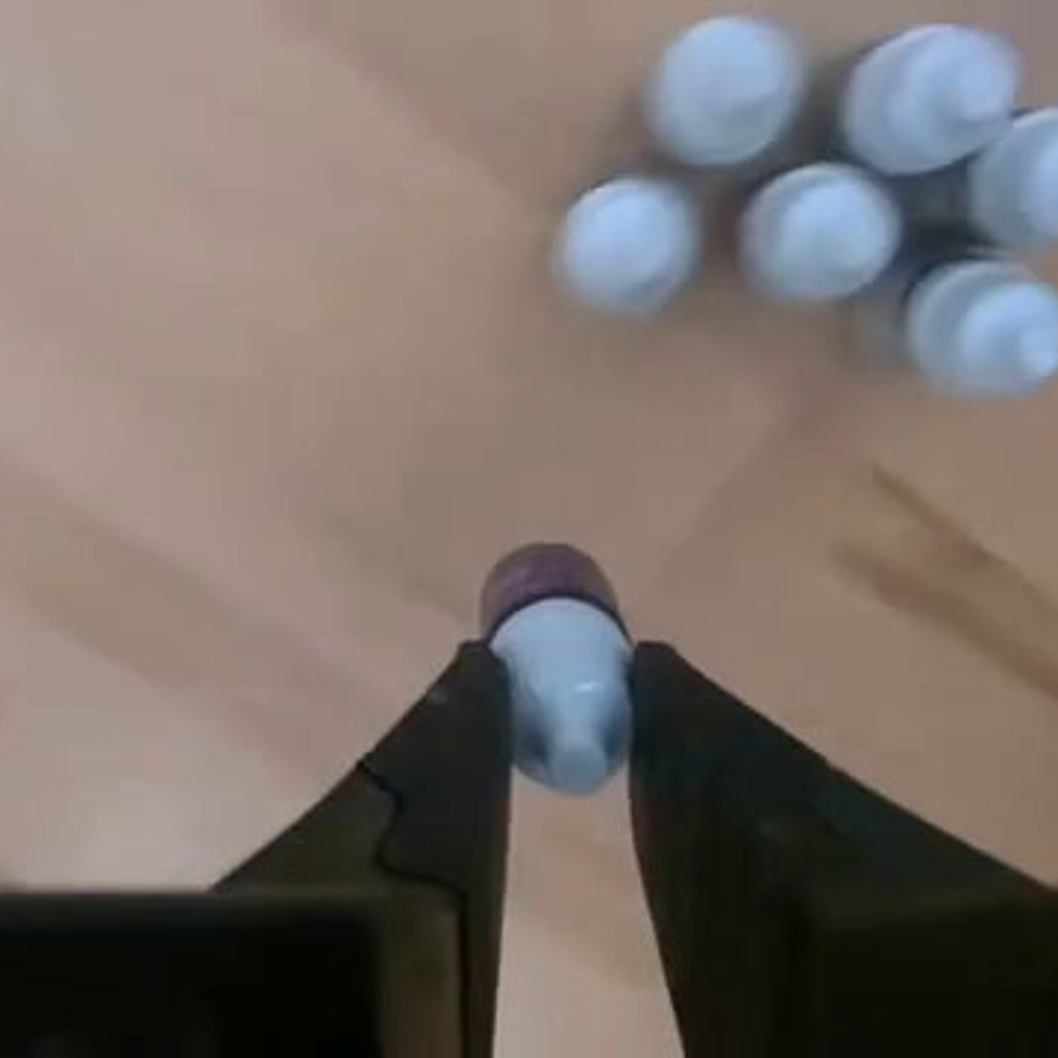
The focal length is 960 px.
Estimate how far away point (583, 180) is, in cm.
15.5
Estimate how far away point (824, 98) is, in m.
0.149
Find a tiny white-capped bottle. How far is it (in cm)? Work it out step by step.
Position in the image: (821, 224)
Edges: (742, 232), (900, 232)
Size in the image = 900 - 742 = 158 px
Physical size ≈ 2.0 cm
Depth = focal length · physical size / size in the image = 960 · 2.0 / 158 = 12.2 cm
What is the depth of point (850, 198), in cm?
11.7
